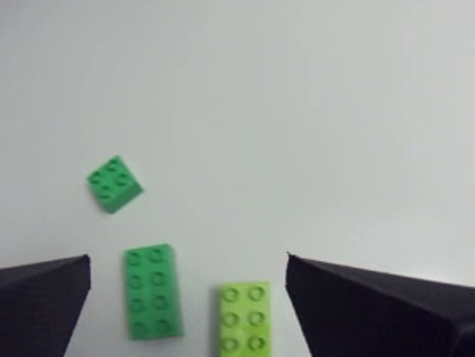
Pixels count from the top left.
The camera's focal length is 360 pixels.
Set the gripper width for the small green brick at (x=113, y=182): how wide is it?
32 mm

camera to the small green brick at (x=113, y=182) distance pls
270 mm

